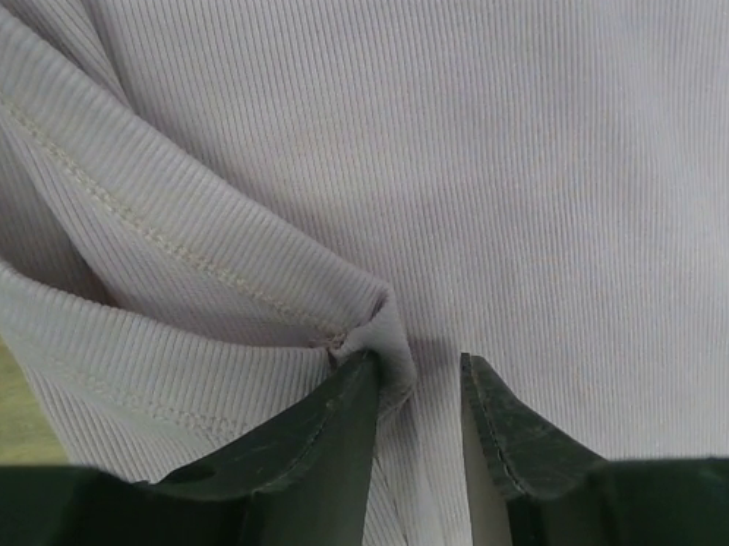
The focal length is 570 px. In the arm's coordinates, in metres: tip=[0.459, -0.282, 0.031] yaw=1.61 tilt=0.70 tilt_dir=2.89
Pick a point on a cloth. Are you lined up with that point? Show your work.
Cloth: at (600, 169)
Where the gripper would land, going straight down: (415, 360)
Gap right in the picture ≈ 0.052 m
Gap up in the picture ≈ 0.049 m
Picture right, in the arm's axes = (cos(yaw), sin(yaw)) = (cos(1.61), sin(1.61)) = (-0.039, 0.999)
Picture up, in the arm's axes = (-sin(yaw), cos(yaw)) = (-0.999, -0.039)
Move = gap right * picture right + gap up * picture up = 0.052 * (-0.039, 0.999) + 0.049 * (-0.999, -0.039) = (-0.051, 0.050) m
Goal = tip + move = (0.459, -0.282) + (-0.051, 0.050) = (0.408, -0.232) m
Distance to move = sqrt((-0.051)^2 + 0.050^2) = 0.071 m
Lined up (within 0.02 m)? 0.071 >= 0.02, so no
